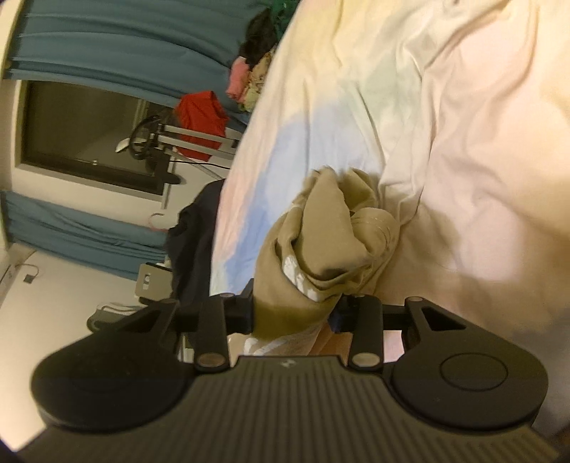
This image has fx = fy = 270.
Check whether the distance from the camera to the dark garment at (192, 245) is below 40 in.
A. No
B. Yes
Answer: B
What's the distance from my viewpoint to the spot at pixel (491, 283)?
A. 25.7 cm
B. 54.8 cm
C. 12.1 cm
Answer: C
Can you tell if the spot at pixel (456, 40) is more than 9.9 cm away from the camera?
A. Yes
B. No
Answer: A
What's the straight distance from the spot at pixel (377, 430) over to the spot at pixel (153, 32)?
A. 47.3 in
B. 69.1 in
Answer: B
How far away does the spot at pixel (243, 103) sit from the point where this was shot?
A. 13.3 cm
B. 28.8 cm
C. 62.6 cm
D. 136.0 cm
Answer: D
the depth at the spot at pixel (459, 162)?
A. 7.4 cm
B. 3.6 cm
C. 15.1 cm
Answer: C
